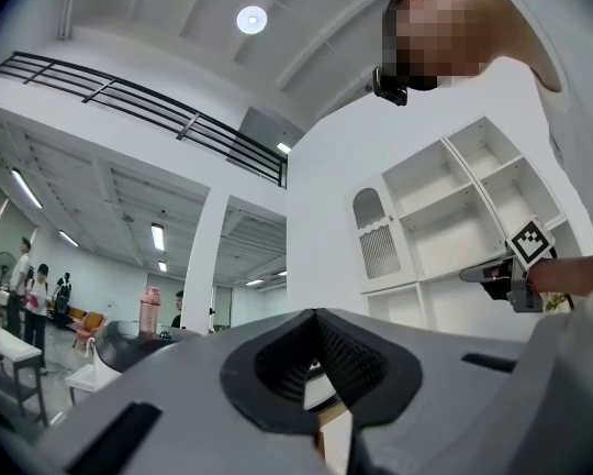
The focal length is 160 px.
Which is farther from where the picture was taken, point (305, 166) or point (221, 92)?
point (221, 92)

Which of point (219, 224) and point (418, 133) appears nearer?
point (418, 133)

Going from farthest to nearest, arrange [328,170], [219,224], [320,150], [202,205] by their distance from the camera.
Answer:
1. [202,205]
2. [320,150]
3. [328,170]
4. [219,224]

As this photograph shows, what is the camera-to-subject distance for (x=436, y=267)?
2.410ft

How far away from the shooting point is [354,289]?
113.4cm

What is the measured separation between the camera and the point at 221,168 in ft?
5.789

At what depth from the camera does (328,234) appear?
148.1 centimetres

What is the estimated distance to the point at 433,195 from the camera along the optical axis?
821 millimetres

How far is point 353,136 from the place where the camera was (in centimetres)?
154.4

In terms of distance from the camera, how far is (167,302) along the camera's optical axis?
496.2 cm

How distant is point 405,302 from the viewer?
827 mm

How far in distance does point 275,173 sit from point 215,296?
6.126 meters

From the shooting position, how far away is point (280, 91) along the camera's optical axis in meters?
3.626

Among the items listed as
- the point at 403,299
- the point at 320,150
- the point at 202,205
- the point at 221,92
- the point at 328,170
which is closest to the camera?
the point at 403,299

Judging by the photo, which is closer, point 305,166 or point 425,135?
point 425,135

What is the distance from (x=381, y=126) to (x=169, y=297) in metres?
7.308

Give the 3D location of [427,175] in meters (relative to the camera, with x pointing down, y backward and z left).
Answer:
(-0.399, -0.846, -0.849)

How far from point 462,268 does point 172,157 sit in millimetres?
2385

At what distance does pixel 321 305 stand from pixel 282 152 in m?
4.743

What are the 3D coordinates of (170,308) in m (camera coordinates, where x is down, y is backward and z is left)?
(2.528, -4.974, 4.460)

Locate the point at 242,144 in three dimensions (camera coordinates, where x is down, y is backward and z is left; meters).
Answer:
(-1.424, -2.310, 0.863)

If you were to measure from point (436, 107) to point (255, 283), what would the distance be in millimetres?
6782

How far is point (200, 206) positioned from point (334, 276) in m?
2.174
